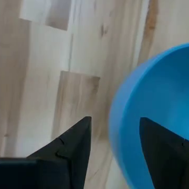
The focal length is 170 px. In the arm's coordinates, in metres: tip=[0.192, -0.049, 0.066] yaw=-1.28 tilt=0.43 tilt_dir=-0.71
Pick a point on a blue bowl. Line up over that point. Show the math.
Blue bowl: at (180, 105)
Spot straight below the gripper: (84, 105)
Offset right in the image: about 0.114 m
Offset up in the image: about -0.004 m
Image right, in the arm's axes = (cos(yaw), sin(yaw)) = (cos(-1.28), sin(-1.28)) = (0.287, -0.958)
Image up, in the arm's axes = (-sin(yaw), cos(yaw)) = (0.958, 0.287)
Move = offset right * image right + offset up * image up = 0.114 * (0.287, -0.958) + (-0.004) * (0.958, 0.287) = (0.029, -0.110) m
New position = tip + move = (0.192, -0.049) + (0.029, -0.110) = (0.221, -0.159) m
Length of the move = sqrt(0.029^2 + (-0.110)^2) = 0.114 m
Already lined up (within 0.02 m)? 0.114 >= 0.02, so no
